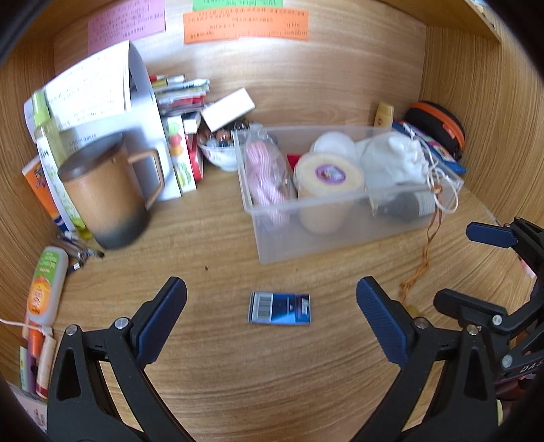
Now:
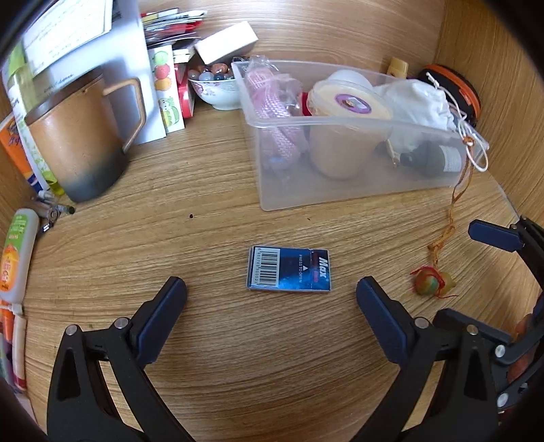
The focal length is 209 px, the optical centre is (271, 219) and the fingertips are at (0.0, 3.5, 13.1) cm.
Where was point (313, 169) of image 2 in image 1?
[302, 228]
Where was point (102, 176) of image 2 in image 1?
[130, 230]
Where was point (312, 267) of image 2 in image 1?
[296, 307]
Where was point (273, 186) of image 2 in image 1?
[269, 245]
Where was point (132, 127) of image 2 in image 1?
[153, 190]
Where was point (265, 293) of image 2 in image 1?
[261, 325]
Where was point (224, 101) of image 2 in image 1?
[229, 164]
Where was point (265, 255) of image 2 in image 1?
[262, 298]
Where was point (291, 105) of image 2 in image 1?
[280, 182]
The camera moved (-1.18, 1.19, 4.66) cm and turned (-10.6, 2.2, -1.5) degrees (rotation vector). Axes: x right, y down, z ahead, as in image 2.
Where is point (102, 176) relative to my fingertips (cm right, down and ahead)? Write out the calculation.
In image 1: (130, 230)
Lens distortion: too large to triangulate
Depth by eye ≈ 14.4 cm
Right of the camera ≈ -15.8 cm
Down from the camera ≈ -4.1 cm
From the fingertips = (right, down, depth) − fingertips = (-15.8, -4.1, 14.4) − (0.0, 3.5, 13.1) = (-15.8, -7.6, 1.3) cm
Between the fingers? no
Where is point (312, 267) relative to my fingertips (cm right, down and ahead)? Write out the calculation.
In image 1: (296, 307)
Lens distortion: small
With the camera's turn undone = (296, 307) rotated by (10.6, -2.2, 1.5) degrees = (285, 265)
Shift in x = 285 − 312 = -27 px
Pixels from centre = 285 − 271 = 14 px
Depth = (focal length × move right − pixels from centre × move ahead) ÷ shift = (209 × (-1.18) − 14 × 4.66) ÷ (-27) = (-246.62 − 65.24) ÷ (-27) = -311.86 ÷ (-27) = 11.6 cm
Right of the camera = (x − centre x) × depth ÷ focal length = (312 − 271) × 11.6 ÷ 209 = 2.3 cm
Down from the camera = (y − centre y) × depth ÷ focal length = (267 − 219) × 11.6 ÷ 209 = 2.7 cm
From the fingertips = (right, down, depth) − fingertips = (2.3, 2.7, 11.6) − (0.0, 3.5, 13.1) = (2.3, -0.8, -1.5) cm
Between the fingers? maybe
